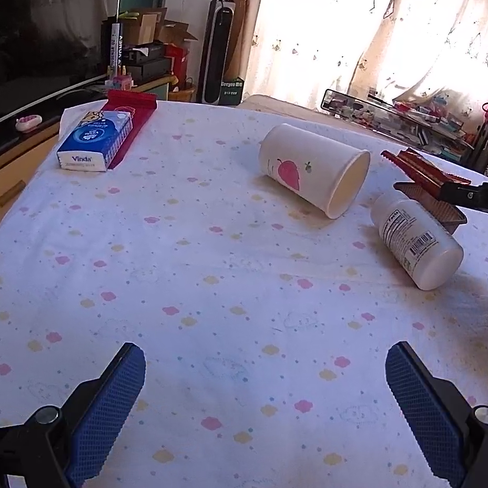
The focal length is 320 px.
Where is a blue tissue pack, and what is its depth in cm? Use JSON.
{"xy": [90, 147], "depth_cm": 25.5}
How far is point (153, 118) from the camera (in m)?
0.341
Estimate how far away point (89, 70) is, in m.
1.399
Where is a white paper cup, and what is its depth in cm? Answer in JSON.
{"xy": [324, 171], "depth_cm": 24.9}
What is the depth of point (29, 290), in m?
0.170
